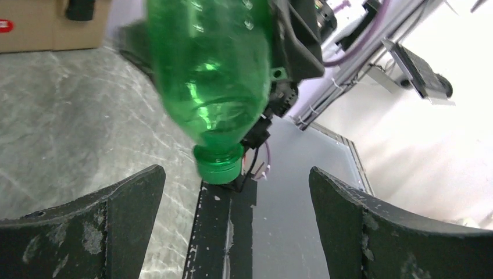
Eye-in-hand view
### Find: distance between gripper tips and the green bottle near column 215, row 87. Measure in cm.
5.4cm

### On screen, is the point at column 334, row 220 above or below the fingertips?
below

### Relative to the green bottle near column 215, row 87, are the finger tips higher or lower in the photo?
lower

